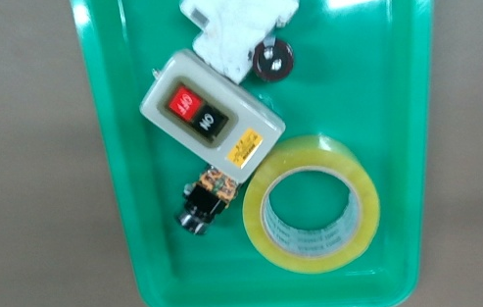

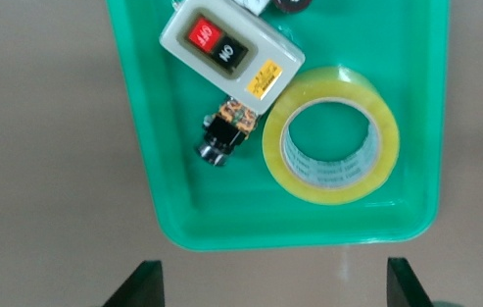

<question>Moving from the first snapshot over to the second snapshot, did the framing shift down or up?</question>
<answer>Down</answer>
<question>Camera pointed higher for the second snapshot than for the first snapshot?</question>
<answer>No</answer>
